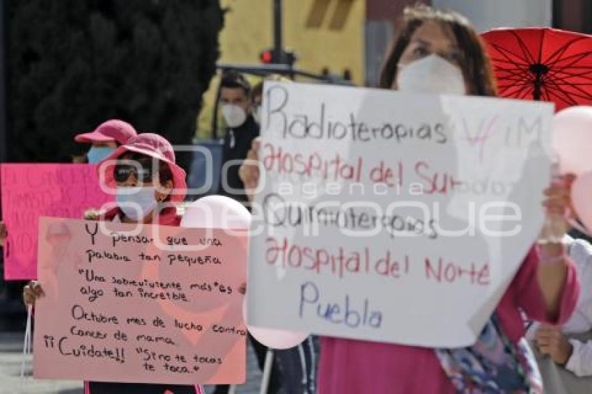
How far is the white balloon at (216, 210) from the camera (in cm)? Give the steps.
Endpoints: (184, 211), (251, 214)
Actual span ≈ 21.9 cm
Span in pixels = sqrt((251 - 184)^2 + (214 - 211)^2) = 67 px
Focal length ≈ 2350 px
Distance = focal length * actual span / span in pixels = 2350 * 21.9 / 67 = 768.1 cm
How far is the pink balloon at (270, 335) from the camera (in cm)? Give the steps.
Endpoints: (243, 302), (308, 336)
Actual span ≈ 20.7 cm
Span in pixels = sqrt((308 - 243)^2 + (336 - 302)^2) = 73 px
Distance = focal length * actual span / span in pixels = 2350 * 20.7 / 73 = 666.4 cm
